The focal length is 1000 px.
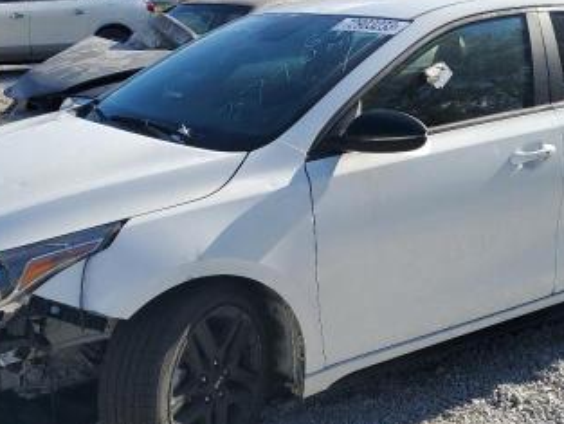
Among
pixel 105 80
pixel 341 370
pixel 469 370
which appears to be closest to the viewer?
pixel 341 370

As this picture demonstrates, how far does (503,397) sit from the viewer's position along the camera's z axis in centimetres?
414

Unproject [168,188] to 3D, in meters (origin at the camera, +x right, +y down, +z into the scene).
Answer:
(-0.38, -0.08, 3.40)

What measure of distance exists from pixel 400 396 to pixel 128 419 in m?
1.37

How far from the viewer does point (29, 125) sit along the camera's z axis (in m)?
4.39

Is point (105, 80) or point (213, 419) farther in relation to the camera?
point (105, 80)

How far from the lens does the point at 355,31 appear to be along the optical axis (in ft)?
13.4

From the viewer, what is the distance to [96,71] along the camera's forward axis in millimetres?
9619

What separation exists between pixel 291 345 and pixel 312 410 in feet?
2.01

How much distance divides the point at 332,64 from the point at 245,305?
1058mm

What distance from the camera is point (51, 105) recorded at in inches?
367

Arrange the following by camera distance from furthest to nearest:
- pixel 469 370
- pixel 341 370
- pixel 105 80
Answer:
pixel 105 80 → pixel 469 370 → pixel 341 370

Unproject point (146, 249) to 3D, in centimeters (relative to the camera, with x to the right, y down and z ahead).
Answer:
(-43, 12, 321)

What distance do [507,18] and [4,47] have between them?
12.9 m

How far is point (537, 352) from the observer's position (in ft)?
15.1

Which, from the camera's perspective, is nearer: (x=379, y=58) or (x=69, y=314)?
(x=69, y=314)

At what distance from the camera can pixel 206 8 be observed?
1038 centimetres

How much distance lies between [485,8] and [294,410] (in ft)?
6.15

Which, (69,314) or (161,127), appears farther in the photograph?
(161,127)

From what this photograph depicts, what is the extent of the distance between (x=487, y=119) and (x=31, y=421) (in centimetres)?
212

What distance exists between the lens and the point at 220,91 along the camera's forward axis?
4.11 metres

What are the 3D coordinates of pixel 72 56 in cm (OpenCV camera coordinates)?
(-210, -156, 1013)

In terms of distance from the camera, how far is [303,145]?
3.60 metres
